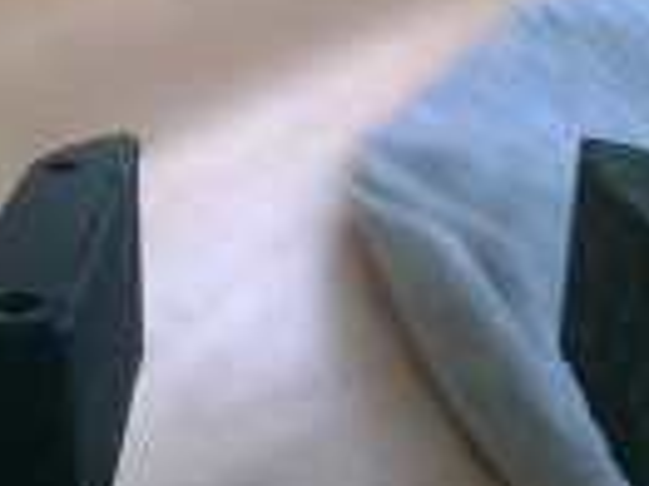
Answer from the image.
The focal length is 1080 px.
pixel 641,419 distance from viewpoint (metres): 0.09
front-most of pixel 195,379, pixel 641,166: pixel 641,166
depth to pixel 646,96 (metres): 0.17
